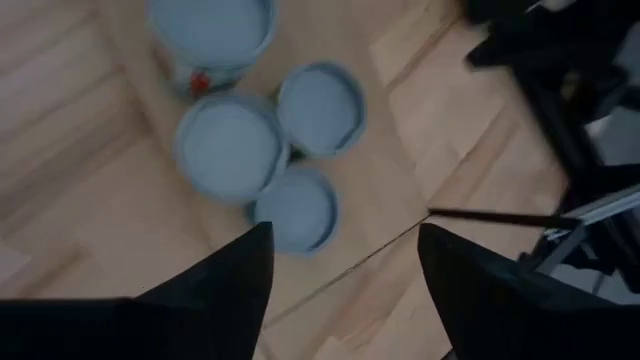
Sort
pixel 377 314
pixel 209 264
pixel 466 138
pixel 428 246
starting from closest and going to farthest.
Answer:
1. pixel 209 264
2. pixel 428 246
3. pixel 377 314
4. pixel 466 138

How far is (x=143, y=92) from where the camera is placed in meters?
0.23

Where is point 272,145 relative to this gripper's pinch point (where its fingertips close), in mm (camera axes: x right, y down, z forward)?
(-42, -43, 101)

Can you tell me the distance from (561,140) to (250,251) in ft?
1.97

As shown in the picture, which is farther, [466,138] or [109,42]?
[466,138]

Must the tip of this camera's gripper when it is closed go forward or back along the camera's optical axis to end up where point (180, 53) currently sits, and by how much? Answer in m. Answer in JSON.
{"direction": "forward", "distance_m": 0.051}

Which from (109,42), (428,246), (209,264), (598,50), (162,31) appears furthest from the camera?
(109,42)

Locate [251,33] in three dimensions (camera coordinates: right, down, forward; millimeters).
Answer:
(-38, -81, 174)

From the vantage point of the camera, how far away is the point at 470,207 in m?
0.44

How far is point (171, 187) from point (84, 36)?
0.13 meters

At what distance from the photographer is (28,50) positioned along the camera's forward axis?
22.5 cm

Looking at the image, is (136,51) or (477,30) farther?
(477,30)

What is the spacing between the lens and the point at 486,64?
0.690 feet

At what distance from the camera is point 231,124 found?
20.1 centimetres

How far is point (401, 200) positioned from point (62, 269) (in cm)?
29.2

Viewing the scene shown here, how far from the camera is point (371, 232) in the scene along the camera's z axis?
1.045ft

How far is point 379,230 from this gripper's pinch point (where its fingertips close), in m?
0.22

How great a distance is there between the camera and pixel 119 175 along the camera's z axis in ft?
0.82

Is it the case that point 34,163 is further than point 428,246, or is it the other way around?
point 34,163

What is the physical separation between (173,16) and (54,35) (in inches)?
5.57

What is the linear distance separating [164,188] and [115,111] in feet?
0.23

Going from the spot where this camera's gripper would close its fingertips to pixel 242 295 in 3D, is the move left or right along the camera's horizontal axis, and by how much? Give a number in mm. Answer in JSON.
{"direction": "left", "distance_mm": 28}

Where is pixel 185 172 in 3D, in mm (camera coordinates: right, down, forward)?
(-77, -6, 181)

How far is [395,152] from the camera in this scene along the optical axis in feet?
1.08

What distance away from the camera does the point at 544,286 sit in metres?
0.06

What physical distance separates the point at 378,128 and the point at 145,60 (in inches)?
8.11

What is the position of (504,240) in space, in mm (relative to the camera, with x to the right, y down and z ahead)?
(265, 84, 469)
